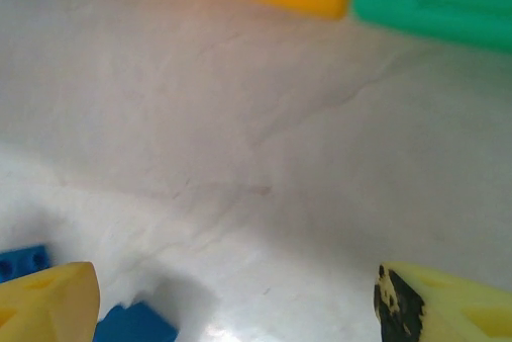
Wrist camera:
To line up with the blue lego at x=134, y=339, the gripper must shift left.
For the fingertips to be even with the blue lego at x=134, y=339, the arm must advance 2.1cm.
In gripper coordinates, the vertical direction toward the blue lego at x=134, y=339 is down.
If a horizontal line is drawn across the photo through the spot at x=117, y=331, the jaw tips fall above it.
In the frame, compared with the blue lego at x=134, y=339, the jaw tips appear higher.
